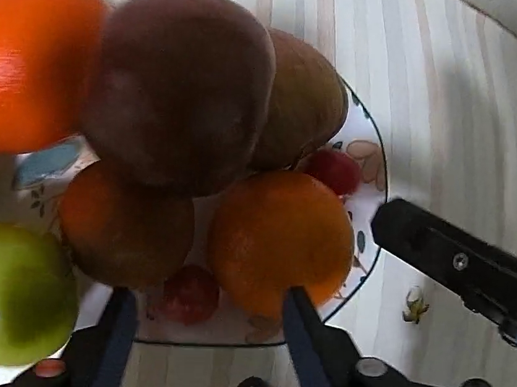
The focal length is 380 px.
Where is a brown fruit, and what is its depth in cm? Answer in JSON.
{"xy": [127, 228], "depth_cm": 13.0}
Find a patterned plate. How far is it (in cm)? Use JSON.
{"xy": [365, 265], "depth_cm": 18.4}
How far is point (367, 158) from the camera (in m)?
0.195
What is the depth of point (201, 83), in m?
0.091
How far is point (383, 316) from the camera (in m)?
0.213
